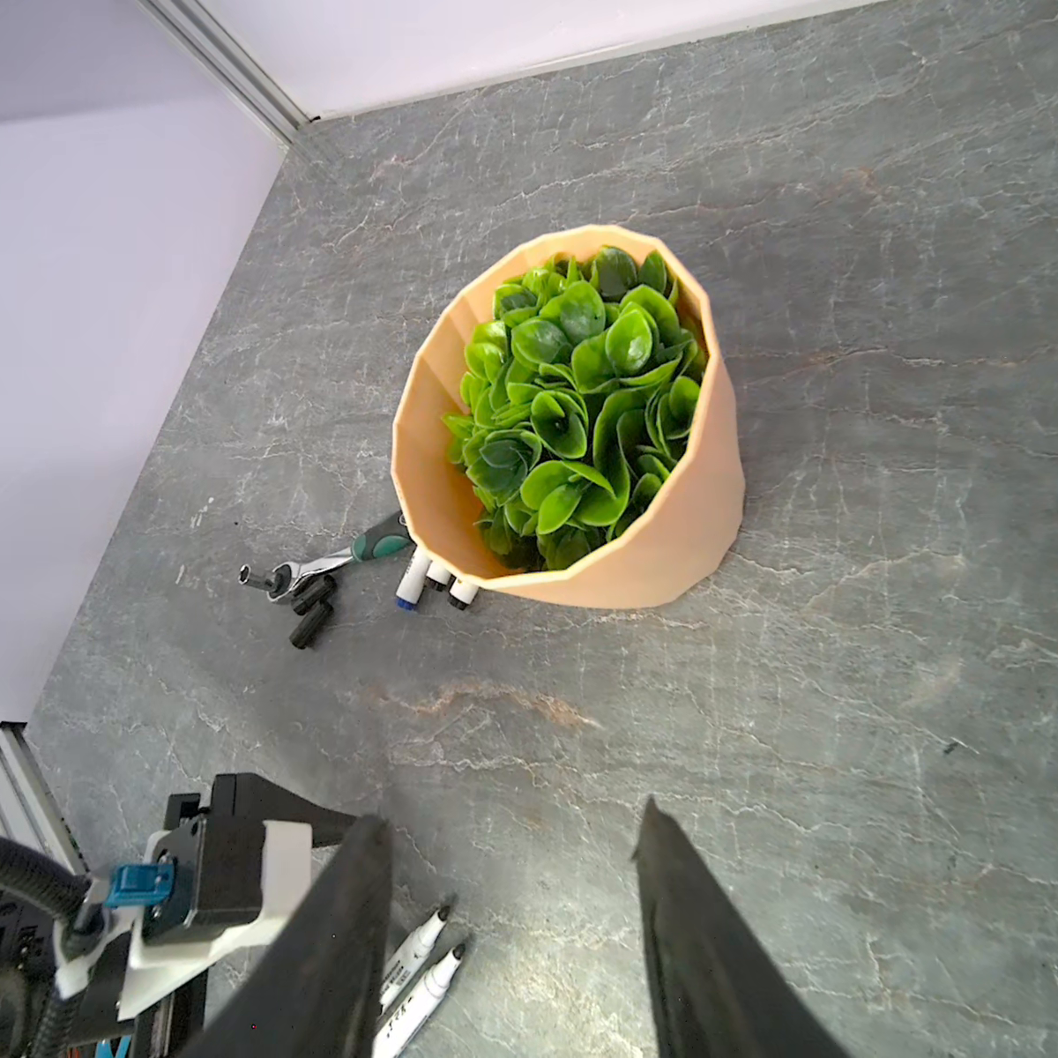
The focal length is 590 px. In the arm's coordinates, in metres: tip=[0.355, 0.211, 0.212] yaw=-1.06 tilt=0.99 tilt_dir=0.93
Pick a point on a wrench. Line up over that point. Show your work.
Wrench: at (334, 558)
Going straight down, the gripper lands at: (758, 799)
Gap right in the image ≈ -0.266 m
Gap up in the image ≈ 0.146 m
Image right, in the arm's axes = (cos(yaw), sin(yaw)) = (cos(-1.06), sin(-1.06)) = (0.489, -0.872)
Image up, in the arm's axes = (-sin(yaw), cos(yaw)) = (0.872, 0.489)
Move = gap right × image right + gap up × image up = -0.266 × (0.489, -0.872) + 0.146 × (0.872, 0.489) = (-0.003, 0.303) m
Target = tip + move = (0.355, 0.211) + (-0.003, 0.303) = (0.352, 0.514) m
Length of the move = √((-0.003)² + 0.303²) = 0.303 m
Already lined up (within 0.02 m)? 0.303 ≥ 0.02, so no
